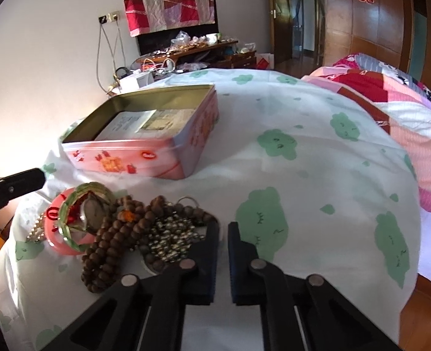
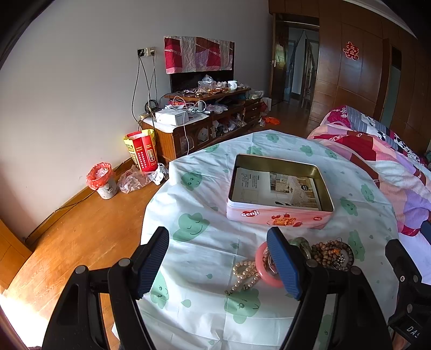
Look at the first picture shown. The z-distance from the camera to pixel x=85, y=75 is 40.0 inches.
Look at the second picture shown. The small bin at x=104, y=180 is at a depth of 39.5 inches.
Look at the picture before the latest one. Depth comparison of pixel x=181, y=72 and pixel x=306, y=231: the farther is pixel x=181, y=72.
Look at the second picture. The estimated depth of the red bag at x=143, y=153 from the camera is 48.4 inches.
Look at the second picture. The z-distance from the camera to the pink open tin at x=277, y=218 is 10.5 inches.
